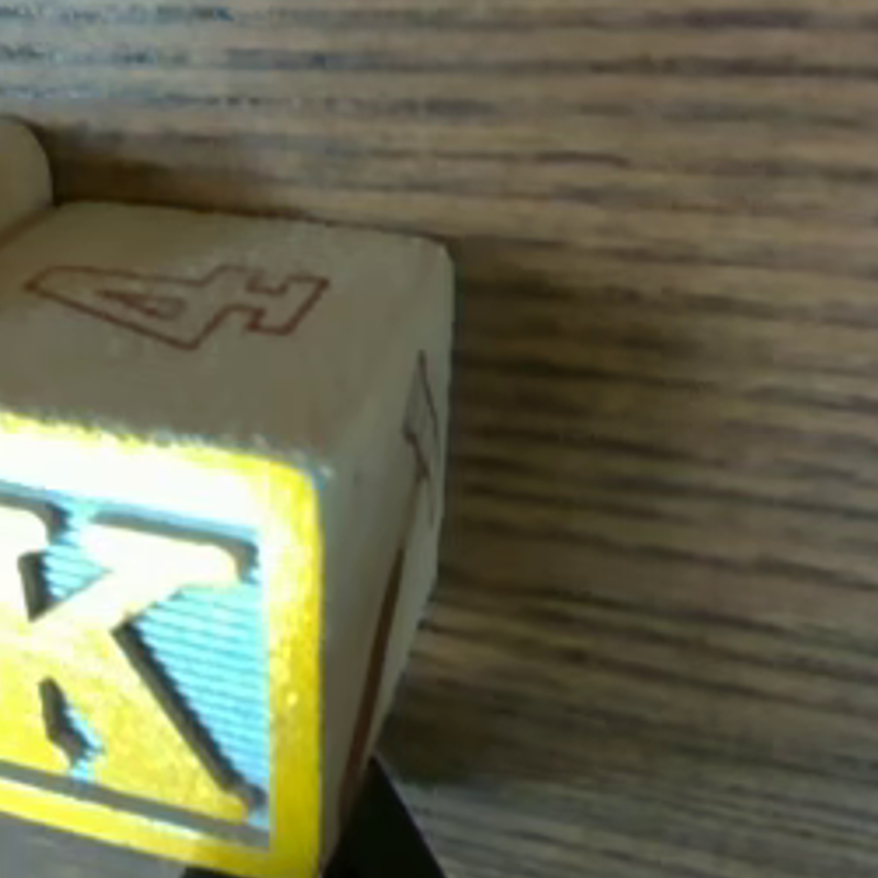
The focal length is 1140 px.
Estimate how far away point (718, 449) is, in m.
0.077
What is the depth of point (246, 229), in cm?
7.8
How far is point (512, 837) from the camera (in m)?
0.100
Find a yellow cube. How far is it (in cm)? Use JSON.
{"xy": [127, 432], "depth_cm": 5.5}
